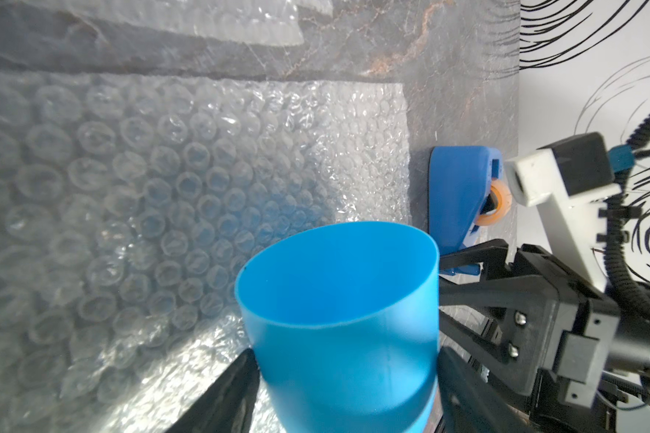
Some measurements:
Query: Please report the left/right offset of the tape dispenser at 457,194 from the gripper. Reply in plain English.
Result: Approximately 9.9 centimetres right.
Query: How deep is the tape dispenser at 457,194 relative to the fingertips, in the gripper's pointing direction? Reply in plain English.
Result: 14.1 centimetres ahead.
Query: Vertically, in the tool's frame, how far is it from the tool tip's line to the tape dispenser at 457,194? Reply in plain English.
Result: Around 0.4 centimetres up, I think.
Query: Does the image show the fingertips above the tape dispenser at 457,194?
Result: No.
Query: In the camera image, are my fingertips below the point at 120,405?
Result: No.
